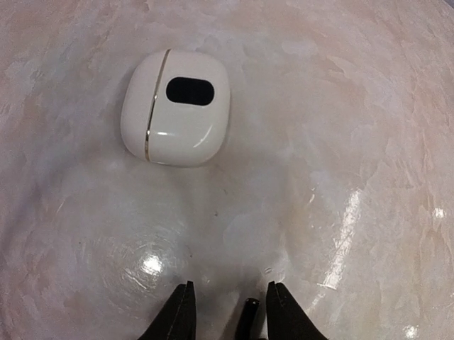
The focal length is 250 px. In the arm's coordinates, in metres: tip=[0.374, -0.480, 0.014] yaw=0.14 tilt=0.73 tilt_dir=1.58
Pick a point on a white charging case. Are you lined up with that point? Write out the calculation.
White charging case: at (177, 99)
Going straight down, the gripper lands at: (229, 291)
Gap right in the picture ≈ -0.021 m
Gap up in the picture ≈ 0.075 m
Picture right, in the arm's axes = (cos(yaw), sin(yaw)) = (cos(0.14), sin(0.14)) = (0.990, 0.140)
Picture up, in the arm's axes = (-sin(yaw), cos(yaw)) = (-0.140, 0.990)
Move = gap right × picture right + gap up × picture up = -0.021 × (0.990, 0.140) + 0.075 × (-0.140, 0.990) = (-0.031, 0.071) m
New position = tip + move = (0.374, -0.480) + (-0.031, 0.071) = (0.343, -0.409) m
Distance to move = √((-0.031)² + 0.071²) = 0.077 m
Lined up (within 0.02 m)? 0.077 ≥ 0.02, so no
